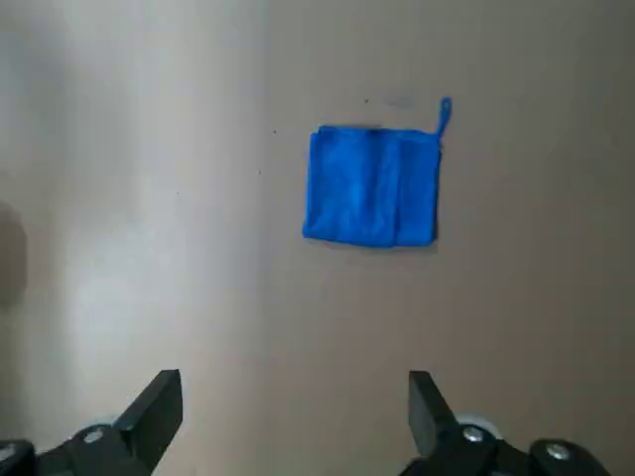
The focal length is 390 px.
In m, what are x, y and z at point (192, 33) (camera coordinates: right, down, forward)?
(-0.157, -0.259, 0.477)

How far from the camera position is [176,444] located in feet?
1.924

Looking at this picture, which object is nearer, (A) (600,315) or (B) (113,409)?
(A) (600,315)

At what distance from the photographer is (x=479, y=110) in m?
0.481

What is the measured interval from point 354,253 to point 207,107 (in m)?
0.271

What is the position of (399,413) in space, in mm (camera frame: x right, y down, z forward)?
(119, 256, 563)

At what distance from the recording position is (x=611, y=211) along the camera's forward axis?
497 millimetres

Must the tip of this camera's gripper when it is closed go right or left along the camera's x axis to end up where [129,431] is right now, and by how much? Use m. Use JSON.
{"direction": "left", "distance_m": 0.044}

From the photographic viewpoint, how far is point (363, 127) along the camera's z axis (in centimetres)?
49.1

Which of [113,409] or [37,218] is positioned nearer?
[37,218]

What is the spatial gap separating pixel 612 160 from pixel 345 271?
1.212ft

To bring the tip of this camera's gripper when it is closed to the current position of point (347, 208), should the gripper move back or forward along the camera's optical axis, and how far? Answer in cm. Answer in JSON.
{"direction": "forward", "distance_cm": 34.9}

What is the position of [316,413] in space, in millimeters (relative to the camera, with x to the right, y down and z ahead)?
(-4, 258, 569)

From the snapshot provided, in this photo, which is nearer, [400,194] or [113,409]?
[400,194]

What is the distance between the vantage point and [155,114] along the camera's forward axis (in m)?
0.498

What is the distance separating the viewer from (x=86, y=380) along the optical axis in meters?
0.575

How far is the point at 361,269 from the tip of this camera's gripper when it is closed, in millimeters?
377

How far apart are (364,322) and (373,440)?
0.189 meters

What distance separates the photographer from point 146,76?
0.489m

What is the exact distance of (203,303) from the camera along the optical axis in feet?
1.787

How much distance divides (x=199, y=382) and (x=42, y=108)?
43.4cm

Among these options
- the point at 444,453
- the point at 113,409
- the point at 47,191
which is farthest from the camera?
the point at 113,409

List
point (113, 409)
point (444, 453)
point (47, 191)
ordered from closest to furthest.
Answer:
1. point (444, 453)
2. point (47, 191)
3. point (113, 409)

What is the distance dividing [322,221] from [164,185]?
0.719 ft

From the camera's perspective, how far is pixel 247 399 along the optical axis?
569mm

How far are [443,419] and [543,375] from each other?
54.4 cm

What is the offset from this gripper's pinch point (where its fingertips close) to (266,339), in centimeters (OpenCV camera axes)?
(-6.7, 8.9, 39.5)
